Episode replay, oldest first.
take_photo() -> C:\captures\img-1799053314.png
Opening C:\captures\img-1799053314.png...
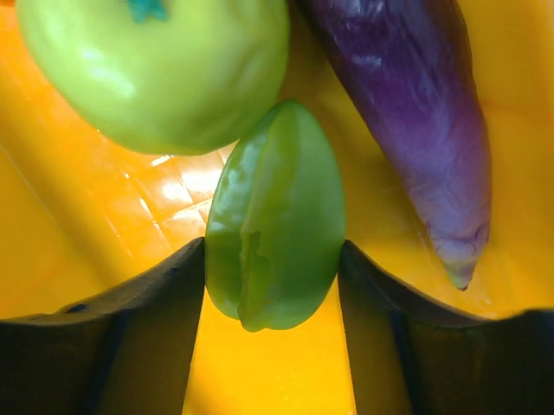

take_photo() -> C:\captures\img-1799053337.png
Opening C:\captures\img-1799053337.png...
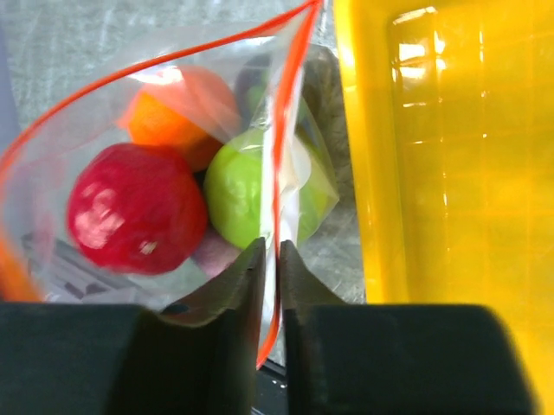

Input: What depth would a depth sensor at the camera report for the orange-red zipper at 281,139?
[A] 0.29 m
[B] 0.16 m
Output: B
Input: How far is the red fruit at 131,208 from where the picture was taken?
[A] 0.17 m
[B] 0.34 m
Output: A
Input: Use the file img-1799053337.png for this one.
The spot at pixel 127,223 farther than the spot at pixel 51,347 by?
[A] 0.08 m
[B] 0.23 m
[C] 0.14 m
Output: C
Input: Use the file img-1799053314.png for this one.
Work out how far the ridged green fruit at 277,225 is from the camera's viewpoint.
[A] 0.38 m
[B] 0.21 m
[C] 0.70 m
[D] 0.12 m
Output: D
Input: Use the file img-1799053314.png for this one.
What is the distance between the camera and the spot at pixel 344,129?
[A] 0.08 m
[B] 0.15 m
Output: B
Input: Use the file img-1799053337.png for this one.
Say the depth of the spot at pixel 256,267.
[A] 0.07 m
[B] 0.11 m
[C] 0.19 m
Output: B
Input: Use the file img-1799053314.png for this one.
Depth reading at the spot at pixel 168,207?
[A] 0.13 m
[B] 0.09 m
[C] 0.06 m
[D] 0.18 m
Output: D
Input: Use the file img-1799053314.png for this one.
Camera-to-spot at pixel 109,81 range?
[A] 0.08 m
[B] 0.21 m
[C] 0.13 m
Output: A
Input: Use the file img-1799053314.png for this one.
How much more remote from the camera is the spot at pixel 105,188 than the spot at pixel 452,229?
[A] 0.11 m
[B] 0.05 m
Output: B
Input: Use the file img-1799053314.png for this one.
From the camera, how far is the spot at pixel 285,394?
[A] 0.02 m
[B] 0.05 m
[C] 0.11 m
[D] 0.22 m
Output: D
